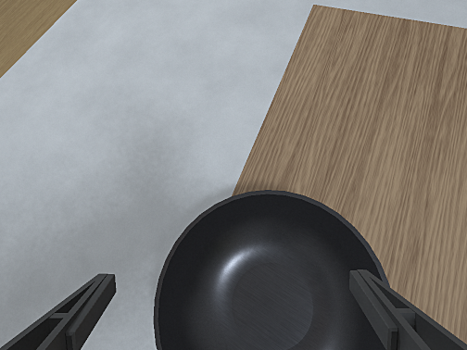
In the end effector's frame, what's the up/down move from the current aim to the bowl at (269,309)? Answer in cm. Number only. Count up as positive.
-9.1

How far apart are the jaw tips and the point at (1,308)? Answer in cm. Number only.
26.1

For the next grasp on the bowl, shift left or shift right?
right

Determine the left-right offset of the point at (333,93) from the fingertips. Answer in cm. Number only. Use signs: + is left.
-8.8

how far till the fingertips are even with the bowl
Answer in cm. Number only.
11.9

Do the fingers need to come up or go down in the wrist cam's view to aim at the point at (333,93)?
up

